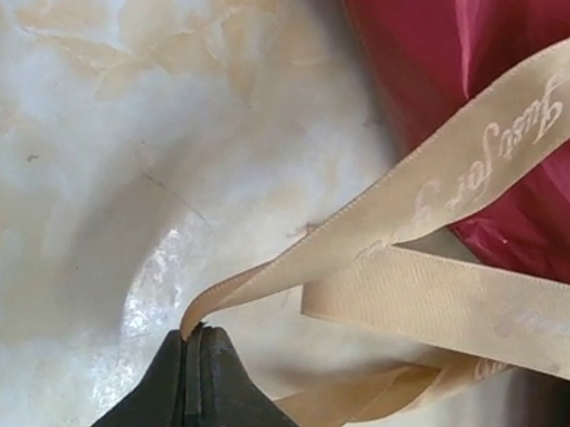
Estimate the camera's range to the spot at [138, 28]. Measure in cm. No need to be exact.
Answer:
16 centimetres.
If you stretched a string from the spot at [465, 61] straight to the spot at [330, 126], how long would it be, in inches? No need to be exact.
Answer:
2 inches.
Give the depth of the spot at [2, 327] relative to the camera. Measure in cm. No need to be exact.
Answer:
15 centimetres.
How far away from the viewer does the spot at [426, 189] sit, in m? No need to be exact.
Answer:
0.15 metres.
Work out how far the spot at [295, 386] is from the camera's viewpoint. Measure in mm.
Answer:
198 millimetres.
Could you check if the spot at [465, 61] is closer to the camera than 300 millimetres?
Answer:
Yes.
